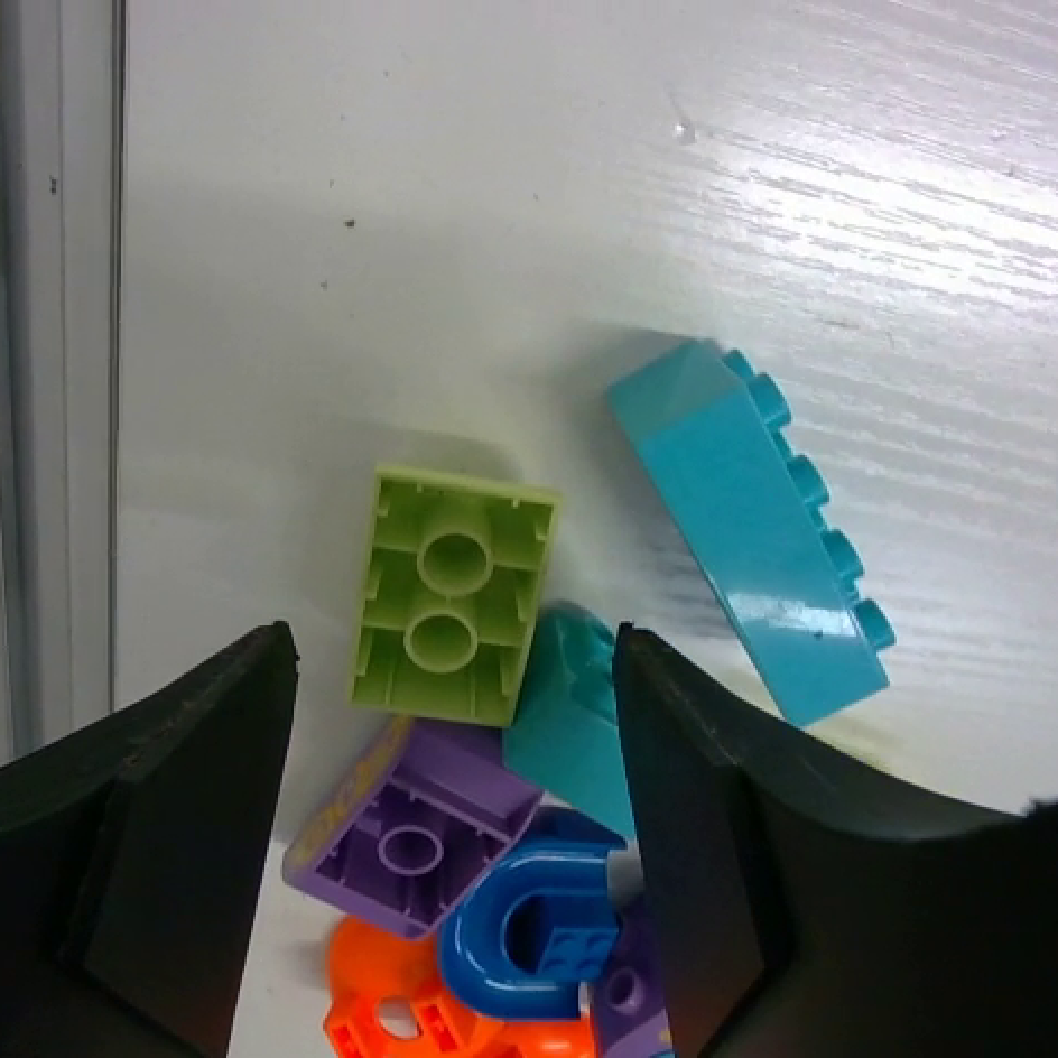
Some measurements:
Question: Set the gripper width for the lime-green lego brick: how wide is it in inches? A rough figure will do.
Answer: Approx. 1 inch

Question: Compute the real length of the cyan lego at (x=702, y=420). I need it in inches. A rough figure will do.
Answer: Approx. 3 inches

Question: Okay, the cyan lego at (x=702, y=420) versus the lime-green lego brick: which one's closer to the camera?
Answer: The cyan lego

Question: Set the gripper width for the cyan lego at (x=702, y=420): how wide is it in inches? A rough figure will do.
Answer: Approx. 1 inch

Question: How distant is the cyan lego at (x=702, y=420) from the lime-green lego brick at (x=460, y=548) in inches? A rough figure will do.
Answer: Approx. 2 inches

